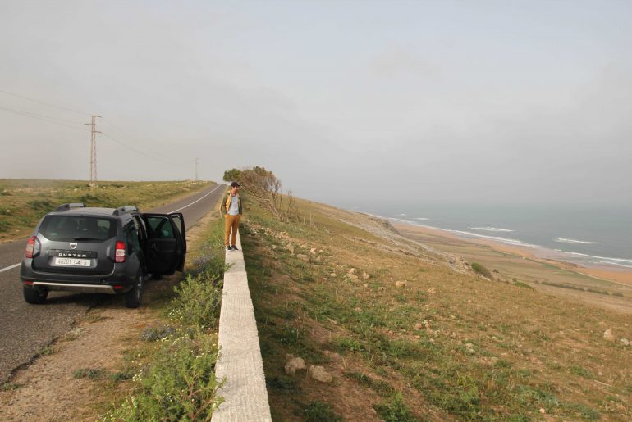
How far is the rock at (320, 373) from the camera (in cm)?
471.5
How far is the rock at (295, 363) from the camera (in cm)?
473.0
